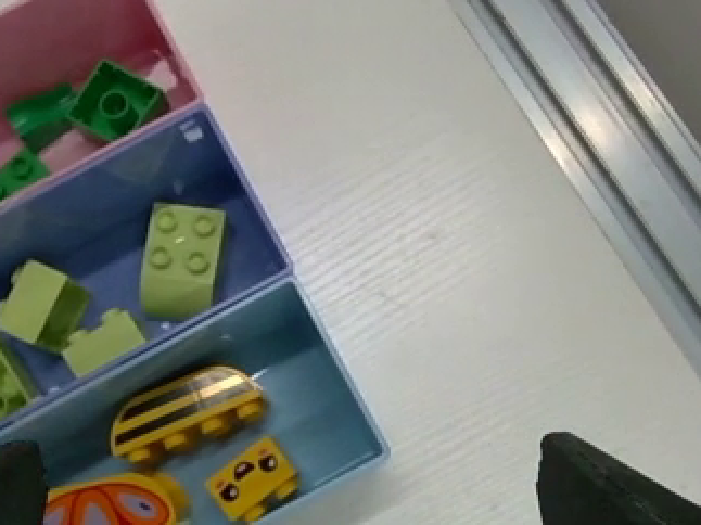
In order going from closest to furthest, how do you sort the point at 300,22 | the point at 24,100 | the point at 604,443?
the point at 604,443, the point at 24,100, the point at 300,22

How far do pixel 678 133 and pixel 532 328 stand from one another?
12.4 cm

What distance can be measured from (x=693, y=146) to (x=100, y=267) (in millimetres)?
284

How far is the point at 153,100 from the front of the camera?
37.4 cm

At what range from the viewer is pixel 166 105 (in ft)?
1.27

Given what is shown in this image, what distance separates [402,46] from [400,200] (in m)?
0.07

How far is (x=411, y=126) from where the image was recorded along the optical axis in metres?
0.40

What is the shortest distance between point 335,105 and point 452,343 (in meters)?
0.12

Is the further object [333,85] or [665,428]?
[333,85]

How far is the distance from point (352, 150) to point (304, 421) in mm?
125

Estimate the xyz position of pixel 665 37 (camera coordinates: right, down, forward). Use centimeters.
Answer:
(14.6, -10.3, 41.3)

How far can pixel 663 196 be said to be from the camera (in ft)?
1.35

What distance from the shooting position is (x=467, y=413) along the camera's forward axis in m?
0.37

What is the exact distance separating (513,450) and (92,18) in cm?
25.5

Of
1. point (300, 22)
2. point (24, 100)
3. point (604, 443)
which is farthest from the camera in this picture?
point (300, 22)

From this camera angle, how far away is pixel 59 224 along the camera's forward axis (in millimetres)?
346

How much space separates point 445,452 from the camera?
1.197 feet

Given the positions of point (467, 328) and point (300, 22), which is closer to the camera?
point (467, 328)

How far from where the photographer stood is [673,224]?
16.03 inches

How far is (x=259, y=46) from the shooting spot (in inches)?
16.23

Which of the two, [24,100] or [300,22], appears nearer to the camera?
[24,100]

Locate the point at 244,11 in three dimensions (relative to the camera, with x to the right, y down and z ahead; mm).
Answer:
(-51, -118, 417)

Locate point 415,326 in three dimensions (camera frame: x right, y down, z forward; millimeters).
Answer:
(28, 29, 378)
